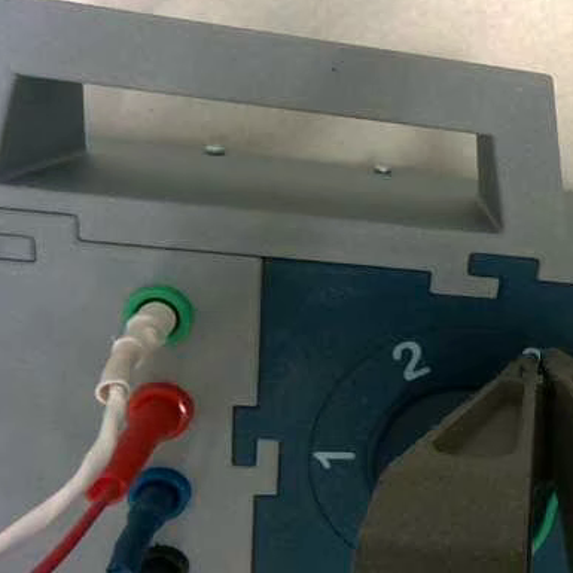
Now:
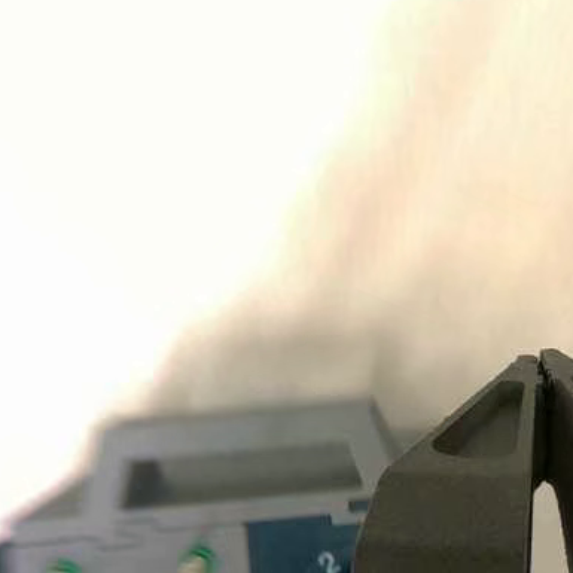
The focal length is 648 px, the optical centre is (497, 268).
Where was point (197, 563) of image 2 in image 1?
[158, 316]
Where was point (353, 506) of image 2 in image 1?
[477, 264]
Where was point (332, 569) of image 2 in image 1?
[414, 371]
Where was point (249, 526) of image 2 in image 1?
[268, 264]
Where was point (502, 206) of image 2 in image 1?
out of view
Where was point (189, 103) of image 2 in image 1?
out of view
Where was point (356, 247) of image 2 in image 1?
out of view
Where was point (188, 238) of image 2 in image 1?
out of view
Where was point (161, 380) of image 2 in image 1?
out of view
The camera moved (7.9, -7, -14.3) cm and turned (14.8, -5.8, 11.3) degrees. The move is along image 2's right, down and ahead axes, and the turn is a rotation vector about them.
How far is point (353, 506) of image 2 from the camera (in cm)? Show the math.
In image 1: (477, 264)
Lens distortion: small
Corrected for the turn = (477, 264) rotated by (-14.8, 5.8, -11.3) degrees = (560, 432)
Parallax in x = 560 − 353 = 207 px
Pixels from centre = 560 − 497 = 63 px
Depth = (focal length × move right − pixels from centre × move ahead) ÷ parallax = (648 × 7.9 − 63 × (-14.3)) ÷ 207 = (5119.2 − (-900.9)) ÷ 207 = 6020.1 ÷ 207 = 29.1 cm
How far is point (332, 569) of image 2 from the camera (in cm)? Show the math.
In image 1: (414, 371)
Lens distortion: small
Corrected for the turn = (414, 371) rotated by (-14.8, 5.8, -11.3) degrees = (517, 561)
Parallax in x = 517 − 332 = 185 px
Pixels from centre = 517 − 497 = 20 px
Depth = (focal length × move right − pixels from centre × move ahead) ÷ parallax = (648 × 7.9 − 20 × (-14.3)) ÷ 185 = (5119.2 − (-286)) ÷ 185 = 5405.2 ÷ 185 = 29.2 cm
